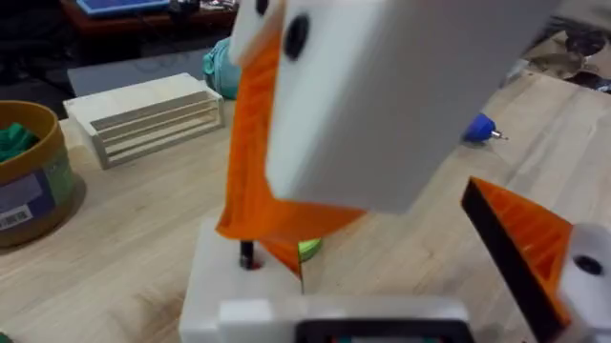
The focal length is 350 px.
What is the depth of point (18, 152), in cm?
32.7
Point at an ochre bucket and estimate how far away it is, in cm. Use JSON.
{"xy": [36, 177], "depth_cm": 31.9}
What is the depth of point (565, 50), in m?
1.35
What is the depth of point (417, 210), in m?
0.43
